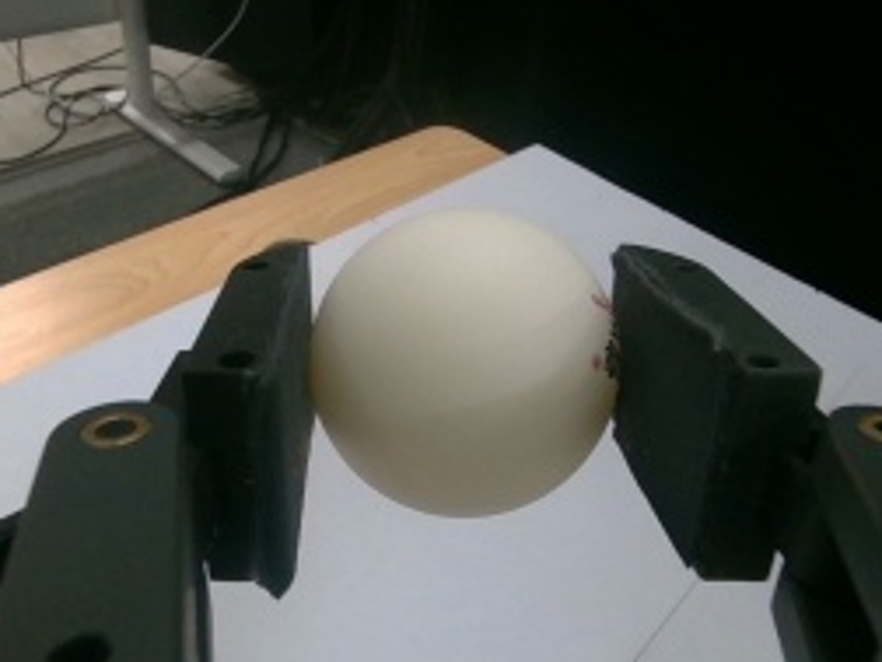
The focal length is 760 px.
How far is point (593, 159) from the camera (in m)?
1.428
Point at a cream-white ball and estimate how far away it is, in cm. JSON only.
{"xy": [467, 366], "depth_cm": 10.2}
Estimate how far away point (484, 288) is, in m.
0.104
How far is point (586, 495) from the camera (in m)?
0.373
